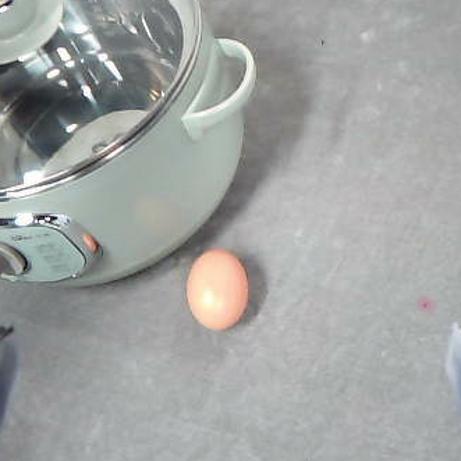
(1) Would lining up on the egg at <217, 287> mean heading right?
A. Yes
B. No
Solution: B
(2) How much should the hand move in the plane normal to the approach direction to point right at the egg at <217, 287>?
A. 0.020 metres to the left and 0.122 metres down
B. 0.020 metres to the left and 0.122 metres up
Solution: A
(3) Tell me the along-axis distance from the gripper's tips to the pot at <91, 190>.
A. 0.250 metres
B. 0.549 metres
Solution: A
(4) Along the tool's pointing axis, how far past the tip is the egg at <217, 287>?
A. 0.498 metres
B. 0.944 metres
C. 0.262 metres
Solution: C
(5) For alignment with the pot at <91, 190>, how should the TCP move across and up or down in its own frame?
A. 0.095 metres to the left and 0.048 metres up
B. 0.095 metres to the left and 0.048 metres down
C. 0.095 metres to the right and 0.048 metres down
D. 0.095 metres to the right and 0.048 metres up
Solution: B
